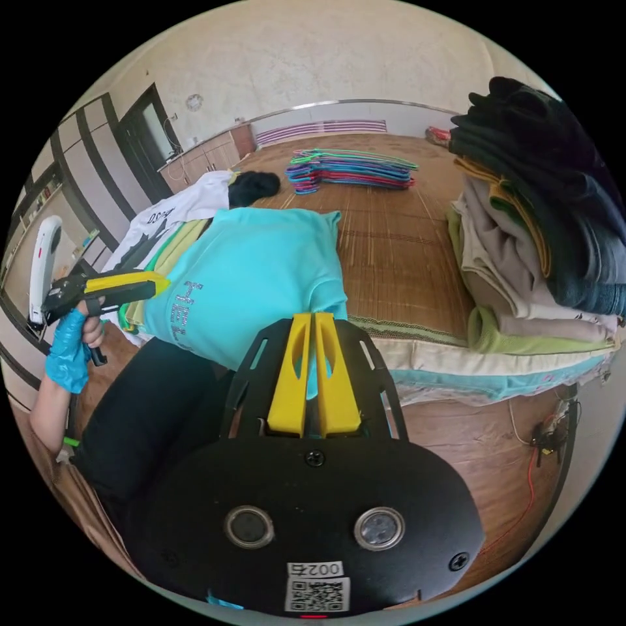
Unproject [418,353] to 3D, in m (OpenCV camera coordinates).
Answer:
(0.140, 0.049, 0.222)

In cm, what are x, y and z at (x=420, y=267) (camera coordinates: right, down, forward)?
(19.0, -9.0, 29.5)

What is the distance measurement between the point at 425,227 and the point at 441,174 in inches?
21.76

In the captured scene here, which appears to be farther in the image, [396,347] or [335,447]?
[396,347]

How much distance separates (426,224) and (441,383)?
0.352 metres

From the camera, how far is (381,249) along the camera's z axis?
0.330m

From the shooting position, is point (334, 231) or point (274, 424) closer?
point (274, 424)

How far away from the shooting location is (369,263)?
0.314 meters

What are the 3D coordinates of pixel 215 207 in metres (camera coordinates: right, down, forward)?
(-0.347, -0.378, 0.512)

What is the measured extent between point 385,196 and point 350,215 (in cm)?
16.4

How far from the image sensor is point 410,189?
46.5cm

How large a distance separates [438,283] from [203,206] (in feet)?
2.338

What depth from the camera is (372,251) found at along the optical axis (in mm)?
329

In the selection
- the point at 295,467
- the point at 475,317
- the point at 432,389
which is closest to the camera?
the point at 295,467

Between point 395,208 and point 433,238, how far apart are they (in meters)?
0.143

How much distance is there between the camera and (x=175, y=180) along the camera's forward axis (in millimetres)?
1577

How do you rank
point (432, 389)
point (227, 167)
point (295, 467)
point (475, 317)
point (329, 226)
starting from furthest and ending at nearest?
point (227, 167) > point (329, 226) > point (432, 389) > point (475, 317) > point (295, 467)

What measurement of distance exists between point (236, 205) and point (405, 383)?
71.4 centimetres

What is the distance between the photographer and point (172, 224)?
1.445ft

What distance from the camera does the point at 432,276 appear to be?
281 millimetres

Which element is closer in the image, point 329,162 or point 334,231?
point 334,231

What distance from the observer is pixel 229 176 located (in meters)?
0.540

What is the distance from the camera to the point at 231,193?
0.536m
